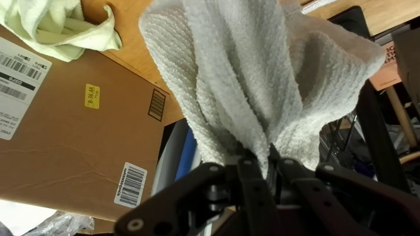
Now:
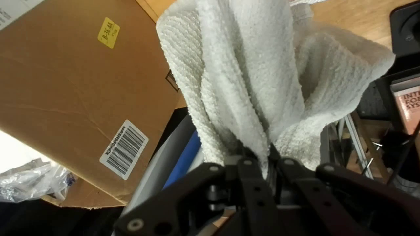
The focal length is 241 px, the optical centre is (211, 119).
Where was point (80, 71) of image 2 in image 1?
[80, 138]
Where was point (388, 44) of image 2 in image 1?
hidden
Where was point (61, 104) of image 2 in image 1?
[74, 170]
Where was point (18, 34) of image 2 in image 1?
[28, 131]
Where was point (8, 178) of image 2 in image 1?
[46, 226]
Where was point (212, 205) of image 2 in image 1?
on the gripper
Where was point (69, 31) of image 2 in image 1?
[62, 110]
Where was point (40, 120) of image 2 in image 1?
[63, 189]
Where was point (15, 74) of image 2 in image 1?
[36, 161]
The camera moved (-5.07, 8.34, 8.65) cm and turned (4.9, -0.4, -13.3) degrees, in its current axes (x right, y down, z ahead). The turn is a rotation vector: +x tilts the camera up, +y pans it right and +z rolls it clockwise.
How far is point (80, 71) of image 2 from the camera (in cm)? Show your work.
In image 1: (80, 138)
Lens distortion: small
Without the rotation = (80, 138) rotated by (-4.9, 0.4, 13.3) degrees = (78, 128)
Disparity in y = 128 − 71 = 57 px
Pixels from centre = 128 − 119 = 9 px
Depth = (focal length × move down − pixels from centre × move ahead) / disparity = (241 × 8.34 − 9 × 8.65) / 57 = (2009.94 − 77.85) / 57 = 1932.09 / 57 = 33.9 cm
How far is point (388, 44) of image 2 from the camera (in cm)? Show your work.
In image 1: hidden, so can't triangulate
Estimated depth ≈ 38.5 cm
